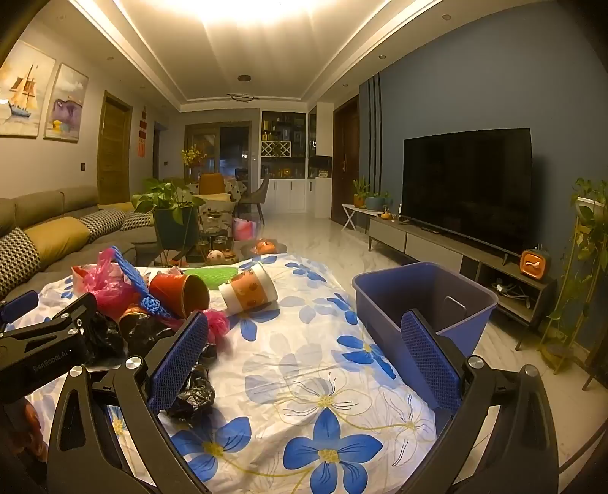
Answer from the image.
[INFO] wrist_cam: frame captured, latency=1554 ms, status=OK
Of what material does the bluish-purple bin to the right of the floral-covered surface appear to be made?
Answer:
Apparently plastic
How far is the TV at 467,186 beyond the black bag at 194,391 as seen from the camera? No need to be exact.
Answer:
1217 millimetres
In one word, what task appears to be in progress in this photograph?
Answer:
Tidying
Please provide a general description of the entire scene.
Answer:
The photograph shows a living room with a sofa along the left side and a large television on a low stand against a dark wall on the right. In the foreground, black gripper arms with blue pads extend over a surface covered in white fabric with blue flowers, on which cups and crumpled bags are gathered. A bluish-purple bin stands beside this surface, and several potted plants are placed around the room.
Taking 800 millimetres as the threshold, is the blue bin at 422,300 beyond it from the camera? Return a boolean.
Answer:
False
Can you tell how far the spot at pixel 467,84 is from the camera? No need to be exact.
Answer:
1245 millimetres
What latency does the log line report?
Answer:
1554 ms
